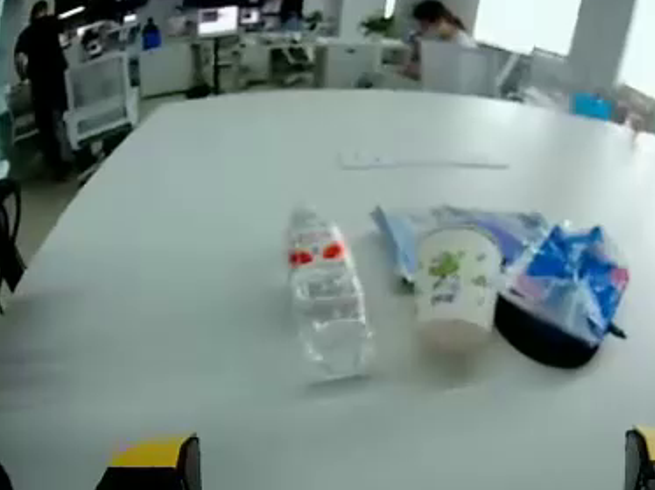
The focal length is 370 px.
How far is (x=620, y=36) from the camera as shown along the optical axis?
5.995 feet

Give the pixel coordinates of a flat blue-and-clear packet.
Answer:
(411, 229)

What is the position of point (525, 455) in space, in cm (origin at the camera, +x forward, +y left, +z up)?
(18.8, -12.4, -13.7)

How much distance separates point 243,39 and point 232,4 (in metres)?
0.386

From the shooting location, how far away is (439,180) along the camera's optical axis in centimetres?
52.7

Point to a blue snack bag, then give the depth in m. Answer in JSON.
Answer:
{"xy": [569, 274], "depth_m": 0.240}

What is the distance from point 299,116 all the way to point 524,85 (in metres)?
1.691

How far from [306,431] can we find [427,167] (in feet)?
1.487

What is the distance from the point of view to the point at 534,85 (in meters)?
1.814

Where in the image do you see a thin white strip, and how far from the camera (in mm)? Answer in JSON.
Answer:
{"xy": [422, 164], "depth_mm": 575}

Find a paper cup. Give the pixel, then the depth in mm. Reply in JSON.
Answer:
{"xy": [457, 287], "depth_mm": 241}

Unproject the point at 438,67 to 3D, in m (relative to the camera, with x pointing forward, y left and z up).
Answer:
(1.560, -0.479, 0.848)

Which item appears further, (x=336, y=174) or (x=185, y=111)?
(x=185, y=111)

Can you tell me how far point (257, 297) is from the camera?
323mm

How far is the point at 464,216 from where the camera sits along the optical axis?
1.340 ft

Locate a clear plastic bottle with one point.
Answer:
[329,297]

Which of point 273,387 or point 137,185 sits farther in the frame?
point 137,185

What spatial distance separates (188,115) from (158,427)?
0.817 m

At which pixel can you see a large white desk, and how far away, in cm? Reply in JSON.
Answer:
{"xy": [331, 425], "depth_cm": 22.1}

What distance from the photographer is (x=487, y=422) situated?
8.40 inches

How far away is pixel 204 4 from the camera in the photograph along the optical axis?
2.647 m

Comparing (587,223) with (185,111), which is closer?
(587,223)

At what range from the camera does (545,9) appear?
102.90 inches
